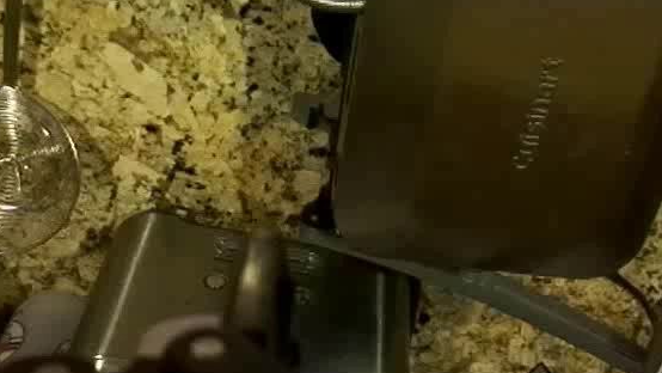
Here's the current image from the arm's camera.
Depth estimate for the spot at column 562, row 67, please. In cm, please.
About 51.4 cm.
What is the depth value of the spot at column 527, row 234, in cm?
About 58.5 cm.
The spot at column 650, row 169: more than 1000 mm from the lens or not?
No.
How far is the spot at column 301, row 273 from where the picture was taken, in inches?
About 28.9 in.
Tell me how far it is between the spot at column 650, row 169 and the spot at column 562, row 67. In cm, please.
About 10.3 cm.
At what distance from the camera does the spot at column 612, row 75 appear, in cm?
About 51.7 cm.
